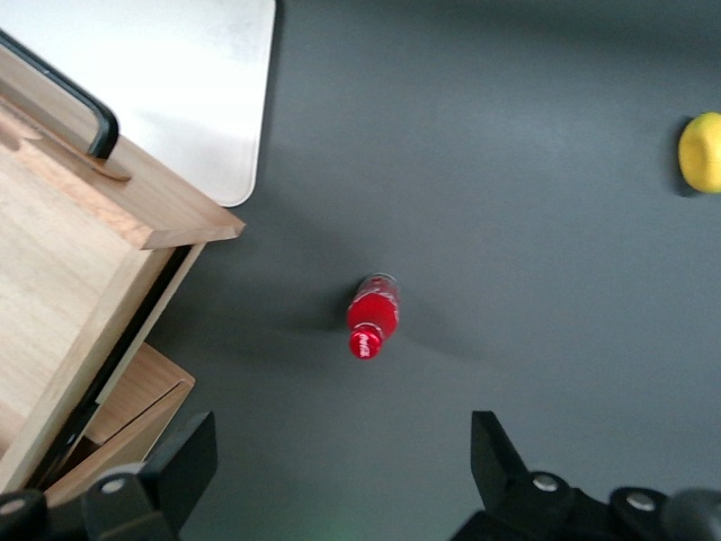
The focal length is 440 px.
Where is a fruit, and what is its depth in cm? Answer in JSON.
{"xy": [700, 152], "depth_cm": 46.1}
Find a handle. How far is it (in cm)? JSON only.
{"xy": [74, 89], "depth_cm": 27.1}
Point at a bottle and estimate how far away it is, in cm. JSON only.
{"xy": [372, 313], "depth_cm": 41.4}
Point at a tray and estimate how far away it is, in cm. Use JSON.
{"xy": [180, 80], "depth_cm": 52.9}
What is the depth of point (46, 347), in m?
0.375
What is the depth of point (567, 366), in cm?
55.5
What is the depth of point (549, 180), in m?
0.514
